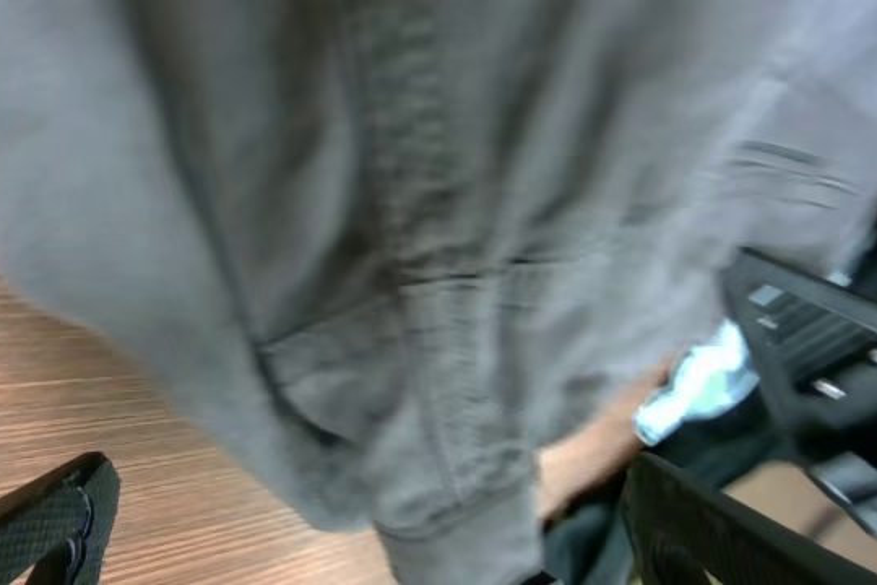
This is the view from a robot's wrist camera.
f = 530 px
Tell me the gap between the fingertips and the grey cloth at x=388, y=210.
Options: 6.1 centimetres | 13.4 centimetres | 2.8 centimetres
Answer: 6.1 centimetres
